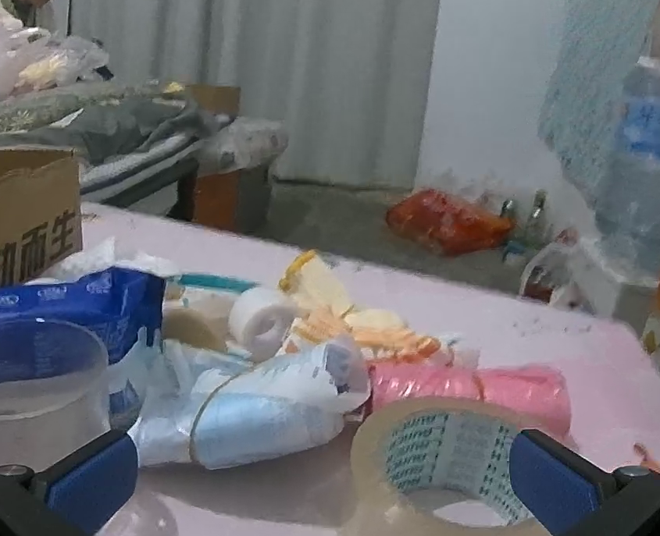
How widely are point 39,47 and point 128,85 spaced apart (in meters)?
0.261

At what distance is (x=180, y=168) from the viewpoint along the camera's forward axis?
1344mm

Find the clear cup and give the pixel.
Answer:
[21, 399]

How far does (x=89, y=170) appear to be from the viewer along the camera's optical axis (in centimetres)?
81.3

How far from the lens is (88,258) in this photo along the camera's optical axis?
35.7cm

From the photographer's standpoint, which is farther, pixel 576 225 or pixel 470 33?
pixel 470 33

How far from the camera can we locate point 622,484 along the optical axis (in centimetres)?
8.6

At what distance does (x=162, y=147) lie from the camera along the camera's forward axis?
1.011 m

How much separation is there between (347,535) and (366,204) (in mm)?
2404

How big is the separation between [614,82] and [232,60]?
5.963ft

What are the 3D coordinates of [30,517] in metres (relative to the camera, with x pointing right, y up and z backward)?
(-0.041, -0.033, -0.067)

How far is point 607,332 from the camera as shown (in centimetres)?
47.4

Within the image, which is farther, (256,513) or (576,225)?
(576,225)

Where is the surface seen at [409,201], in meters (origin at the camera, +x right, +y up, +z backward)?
(0.306, 0.257, -2.236)

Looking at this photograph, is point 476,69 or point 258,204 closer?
point 258,204

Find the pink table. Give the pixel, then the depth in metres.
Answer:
(579,356), 0.427 metres

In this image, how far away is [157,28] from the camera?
276.0 centimetres

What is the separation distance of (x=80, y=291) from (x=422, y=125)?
2604 millimetres

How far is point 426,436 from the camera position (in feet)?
0.851
